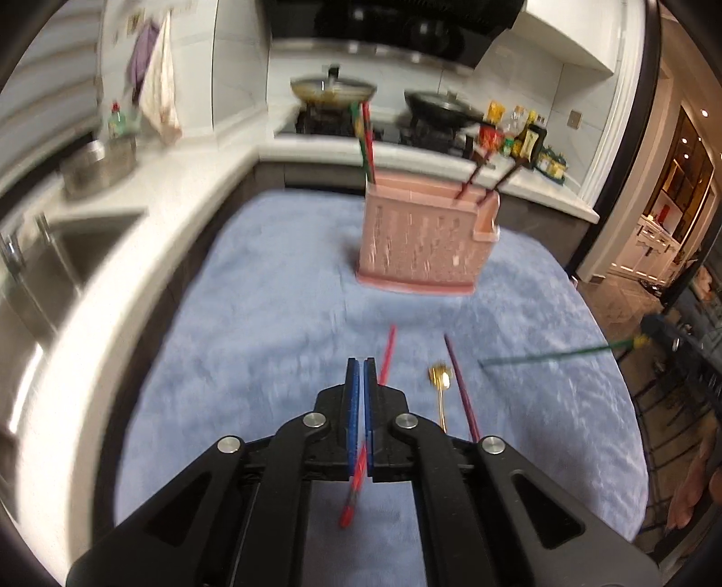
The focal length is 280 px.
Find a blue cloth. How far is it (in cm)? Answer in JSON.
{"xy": [274, 314], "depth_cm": 33.4}
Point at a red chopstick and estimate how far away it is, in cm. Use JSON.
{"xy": [347, 516], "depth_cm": 18.5}
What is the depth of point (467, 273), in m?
0.380
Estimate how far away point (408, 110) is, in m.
1.084
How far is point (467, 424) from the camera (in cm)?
26.0
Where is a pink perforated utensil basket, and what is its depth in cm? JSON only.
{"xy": [424, 241], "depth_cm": 33.8}
